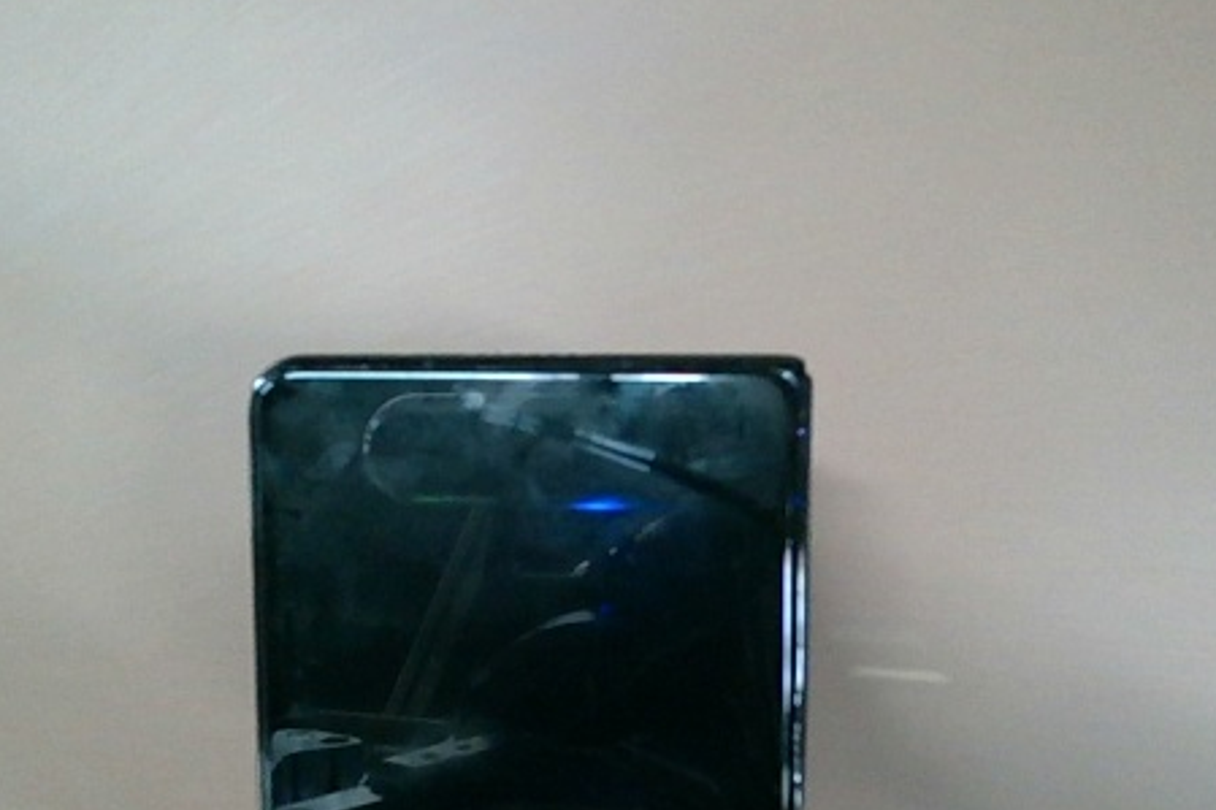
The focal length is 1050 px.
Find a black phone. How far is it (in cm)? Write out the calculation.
Position in the image: (532, 567)
Edge pixels: (261, 770), (800, 770)
Apparent size = 800 - 261 = 539 px
Actual size: about 7.4 cm
Distance from the camera = focal length * actual size / apparent size = 1050 * 7.4 / 539 = 14.4 cm
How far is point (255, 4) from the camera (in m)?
0.186
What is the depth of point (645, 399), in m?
0.137
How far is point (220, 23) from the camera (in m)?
0.186
